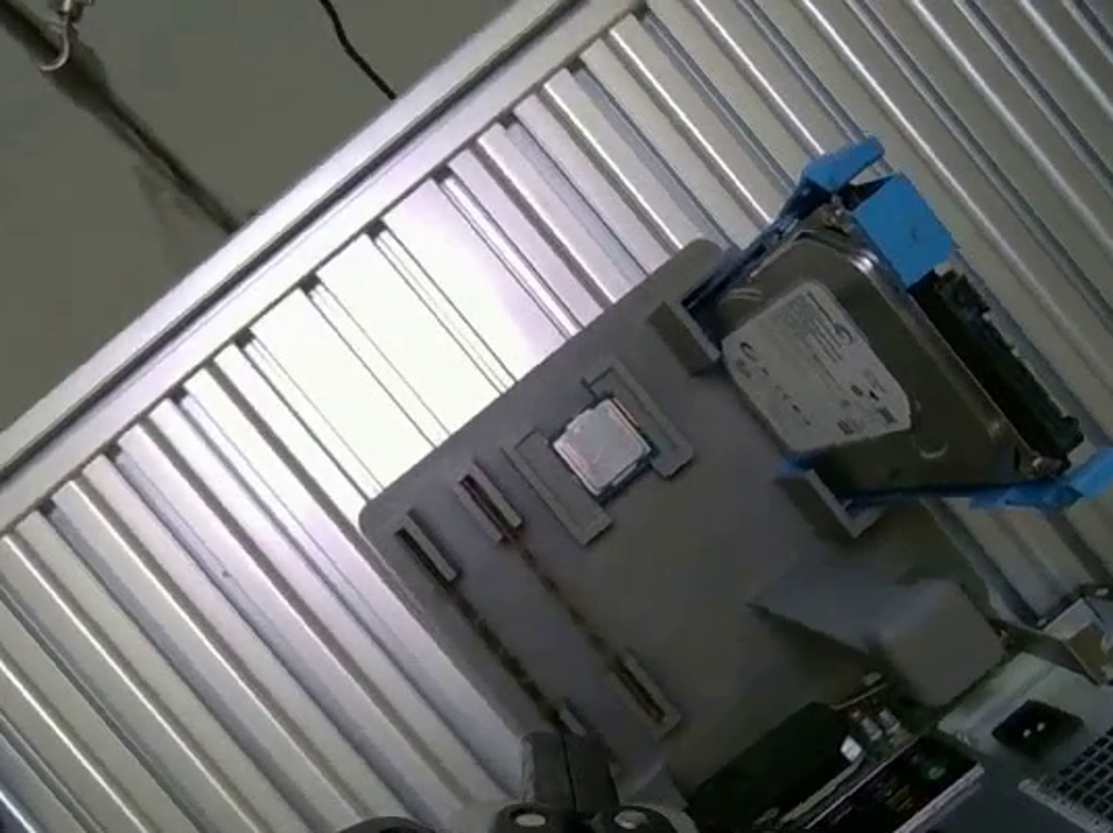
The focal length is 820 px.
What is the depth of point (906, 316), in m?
0.23
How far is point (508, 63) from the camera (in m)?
0.37
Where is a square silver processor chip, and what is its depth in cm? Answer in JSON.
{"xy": [602, 446], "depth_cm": 35.7}
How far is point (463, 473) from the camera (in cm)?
34.9
